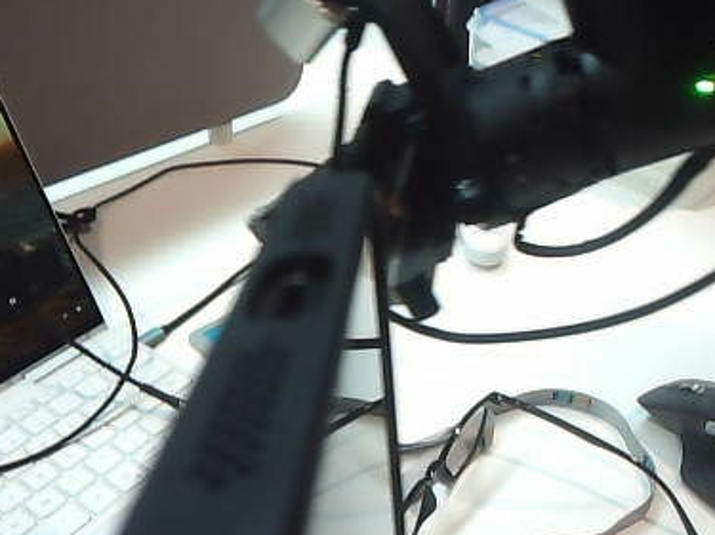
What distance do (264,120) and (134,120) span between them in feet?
0.543

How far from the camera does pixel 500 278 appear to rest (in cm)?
68.1

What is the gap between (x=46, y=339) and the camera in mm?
590

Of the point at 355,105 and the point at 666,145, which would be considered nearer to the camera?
the point at 666,145

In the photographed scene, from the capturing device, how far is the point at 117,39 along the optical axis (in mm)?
715

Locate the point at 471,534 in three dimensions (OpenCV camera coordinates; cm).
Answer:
(6.5, 15.1, 48.5)

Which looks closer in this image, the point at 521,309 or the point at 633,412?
the point at 633,412

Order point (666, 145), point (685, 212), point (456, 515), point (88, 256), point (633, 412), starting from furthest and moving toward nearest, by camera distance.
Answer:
point (685, 212) → point (88, 256) → point (633, 412) → point (456, 515) → point (666, 145)

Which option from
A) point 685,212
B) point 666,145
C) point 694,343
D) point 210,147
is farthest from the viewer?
point 210,147

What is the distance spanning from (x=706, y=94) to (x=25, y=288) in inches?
17.63

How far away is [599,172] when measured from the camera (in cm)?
31.2

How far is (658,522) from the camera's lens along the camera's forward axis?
0.491 m

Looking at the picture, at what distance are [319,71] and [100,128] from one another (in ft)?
1.067

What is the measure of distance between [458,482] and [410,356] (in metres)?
0.115

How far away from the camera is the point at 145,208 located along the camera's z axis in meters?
0.758

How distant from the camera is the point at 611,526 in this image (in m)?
0.487

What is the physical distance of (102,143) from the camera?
750 mm

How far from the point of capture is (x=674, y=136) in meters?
0.294

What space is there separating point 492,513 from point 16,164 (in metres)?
0.366

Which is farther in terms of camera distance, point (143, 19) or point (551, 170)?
point (143, 19)

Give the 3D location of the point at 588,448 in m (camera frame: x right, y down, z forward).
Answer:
(0.146, 0.115, 0.537)

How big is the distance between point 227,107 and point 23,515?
1.468ft

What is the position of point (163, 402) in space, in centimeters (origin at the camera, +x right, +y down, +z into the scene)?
(-12.1, 8.5, 55.7)
